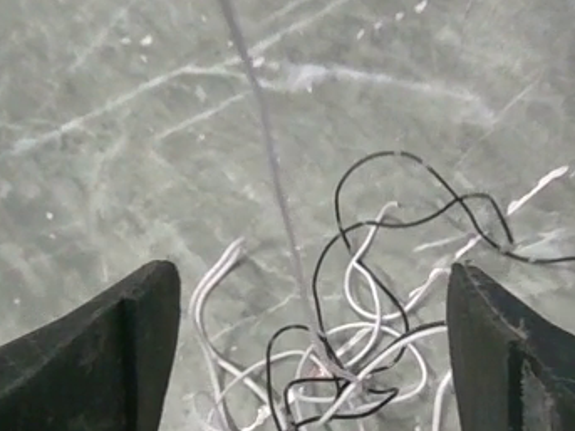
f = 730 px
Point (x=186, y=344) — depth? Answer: 13.0 in
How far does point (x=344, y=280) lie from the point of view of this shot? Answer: 12.2 in
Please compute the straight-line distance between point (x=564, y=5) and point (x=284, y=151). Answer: 5.5 in
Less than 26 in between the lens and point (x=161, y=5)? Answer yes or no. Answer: Yes
